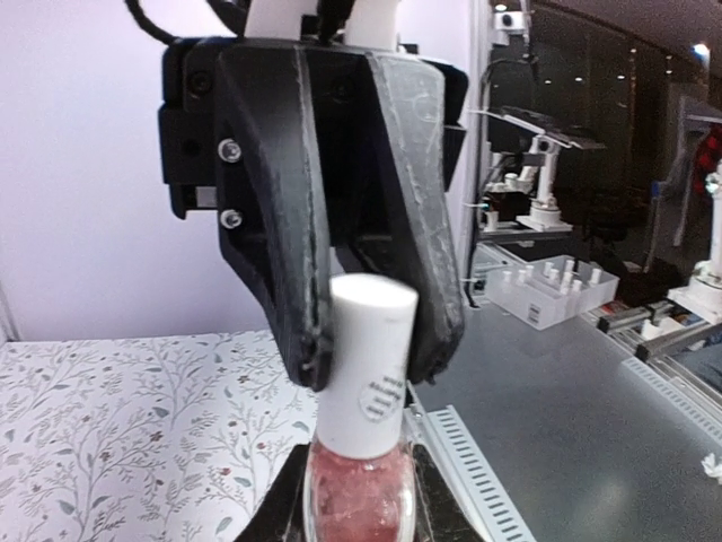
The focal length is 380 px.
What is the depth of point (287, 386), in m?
0.529
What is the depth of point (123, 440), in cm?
39.8
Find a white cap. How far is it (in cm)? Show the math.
Pixel: (362, 398)
Opposite edges: (333, 363), (405, 371)
Apparent size = sqrt((405 - 333)^2 + (371 - 363)^2) = 72 px
Physical size ≈ 1.2 cm
Depth = focal length * physical size / apparent size = 380 * 1.2 / 72 = 6.3 cm
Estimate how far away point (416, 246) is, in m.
0.066
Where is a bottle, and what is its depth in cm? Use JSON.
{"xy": [359, 494], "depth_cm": 6.4}
